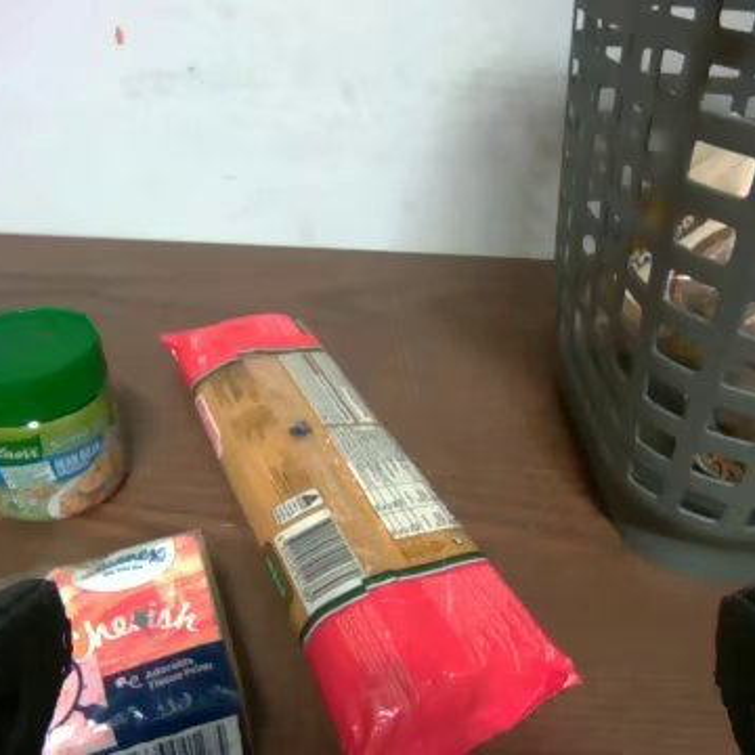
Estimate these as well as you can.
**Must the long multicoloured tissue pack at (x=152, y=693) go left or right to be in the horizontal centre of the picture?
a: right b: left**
a

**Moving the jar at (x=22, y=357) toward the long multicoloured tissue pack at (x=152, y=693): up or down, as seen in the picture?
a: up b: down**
b

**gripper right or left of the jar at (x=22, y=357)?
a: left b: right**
b

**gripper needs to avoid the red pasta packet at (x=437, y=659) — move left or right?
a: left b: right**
a

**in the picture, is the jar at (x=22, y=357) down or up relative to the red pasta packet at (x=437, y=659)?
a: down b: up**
b

